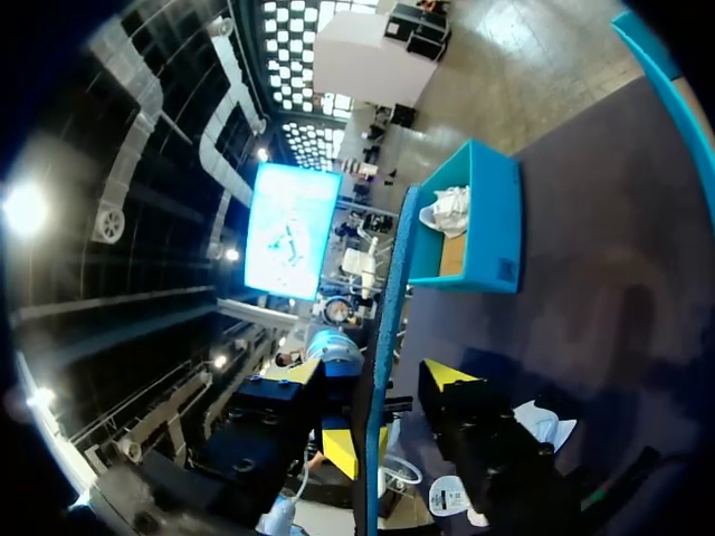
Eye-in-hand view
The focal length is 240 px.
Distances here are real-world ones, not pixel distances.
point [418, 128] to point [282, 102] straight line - 4.2 m
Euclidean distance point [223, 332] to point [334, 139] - 6.5 m
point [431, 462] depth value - 0.5 m
